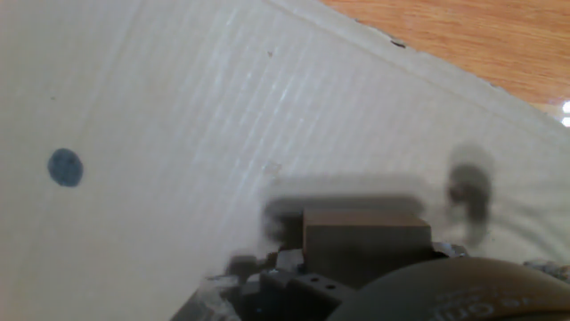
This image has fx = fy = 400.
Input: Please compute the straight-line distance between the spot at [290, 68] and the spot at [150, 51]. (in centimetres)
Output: 8.4 cm
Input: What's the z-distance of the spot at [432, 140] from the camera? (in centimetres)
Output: 24.8 cm
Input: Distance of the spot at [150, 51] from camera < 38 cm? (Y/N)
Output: Y
